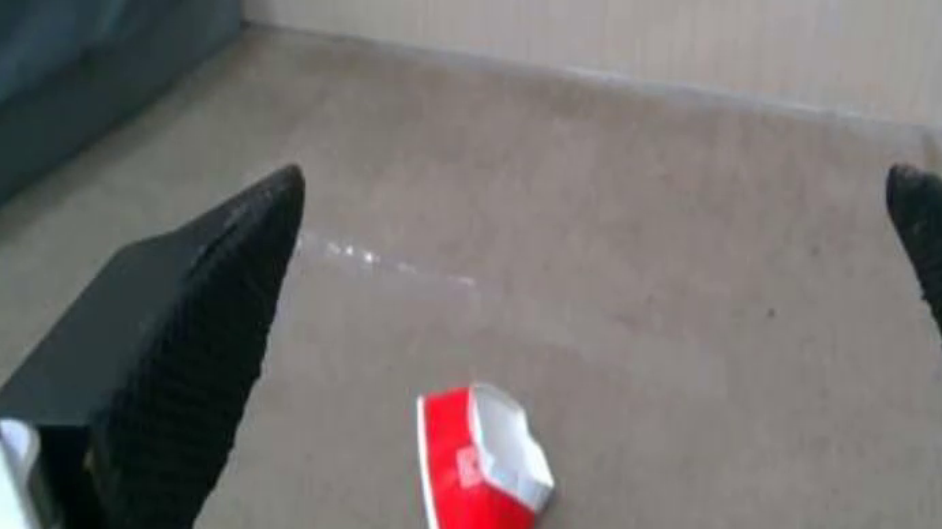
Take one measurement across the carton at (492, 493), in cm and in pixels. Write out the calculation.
Actual size ≈ 10.6 cm
Endpoints: (426, 504), (554, 484)
Size in the image = sqrt((554 - 426)^2 + (504 - 484)^2) = 130 px
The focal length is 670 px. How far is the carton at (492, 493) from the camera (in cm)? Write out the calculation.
Depth = focal length * actual size / size in the image = 670 * 10.6 / 130 = 54.6 cm
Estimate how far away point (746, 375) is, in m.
0.659
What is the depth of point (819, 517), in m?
0.550
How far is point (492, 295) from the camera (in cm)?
74.2
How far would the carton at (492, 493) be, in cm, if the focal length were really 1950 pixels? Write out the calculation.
Depth = focal length * actual size / size in the image = 1950 * 10.6 / 130 = 159.0 cm
